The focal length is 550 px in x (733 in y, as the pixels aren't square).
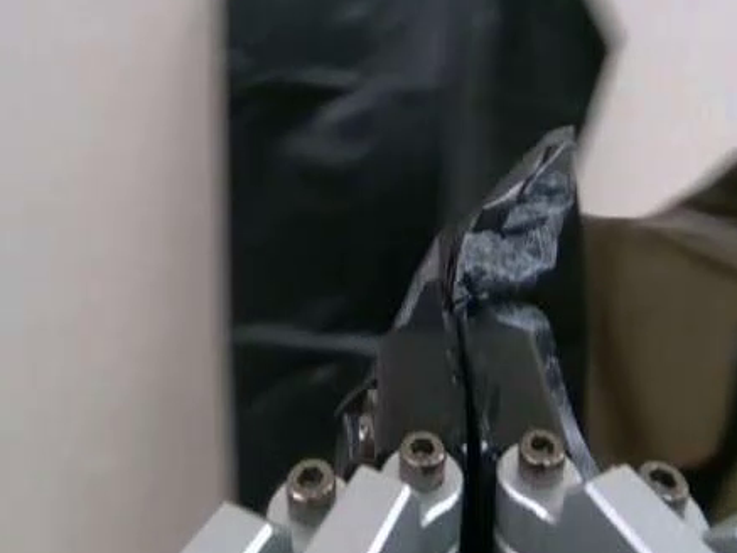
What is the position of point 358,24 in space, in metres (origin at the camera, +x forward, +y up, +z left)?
(0.315, 0.107, 0.005)

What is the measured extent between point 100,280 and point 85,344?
1.35 inches

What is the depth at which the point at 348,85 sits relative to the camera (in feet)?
1.046

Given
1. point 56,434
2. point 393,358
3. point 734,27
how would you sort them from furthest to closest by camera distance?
point 734,27
point 56,434
point 393,358

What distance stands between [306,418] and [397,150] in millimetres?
141

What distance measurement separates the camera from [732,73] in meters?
0.504

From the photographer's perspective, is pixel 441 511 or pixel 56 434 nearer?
pixel 441 511

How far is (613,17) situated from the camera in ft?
1.422

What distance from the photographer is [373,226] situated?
341 mm

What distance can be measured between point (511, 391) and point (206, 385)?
320 millimetres

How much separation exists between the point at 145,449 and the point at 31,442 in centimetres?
6.9

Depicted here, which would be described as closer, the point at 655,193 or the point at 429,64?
the point at 429,64

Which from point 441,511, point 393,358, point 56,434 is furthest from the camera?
point 56,434

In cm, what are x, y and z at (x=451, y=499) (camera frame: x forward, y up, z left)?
(8.7, -2.7, -1.4)

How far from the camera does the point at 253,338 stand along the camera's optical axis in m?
0.336

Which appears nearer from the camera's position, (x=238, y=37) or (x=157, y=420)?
(x=238, y=37)

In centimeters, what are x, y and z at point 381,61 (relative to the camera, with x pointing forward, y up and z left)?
(32.2, 9.4, -0.9)

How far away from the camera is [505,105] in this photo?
37.5cm

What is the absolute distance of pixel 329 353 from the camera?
1.141ft

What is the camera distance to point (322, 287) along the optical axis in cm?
34.1

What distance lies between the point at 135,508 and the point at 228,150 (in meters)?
0.217

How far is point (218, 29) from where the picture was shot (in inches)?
12.95

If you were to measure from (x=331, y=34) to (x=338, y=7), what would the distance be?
0.012 m
